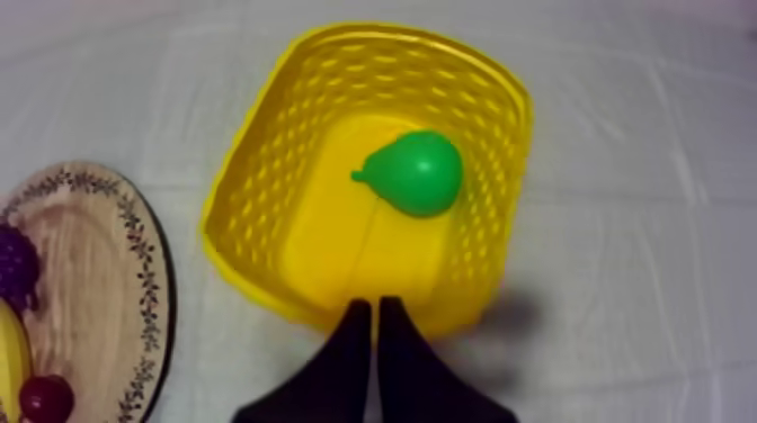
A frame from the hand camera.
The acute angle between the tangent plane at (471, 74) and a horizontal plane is 82 deg.
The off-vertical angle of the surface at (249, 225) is 11 deg.
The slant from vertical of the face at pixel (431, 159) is 80 deg.
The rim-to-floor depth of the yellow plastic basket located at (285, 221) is 10.4 cm.
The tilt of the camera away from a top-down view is 20 deg.
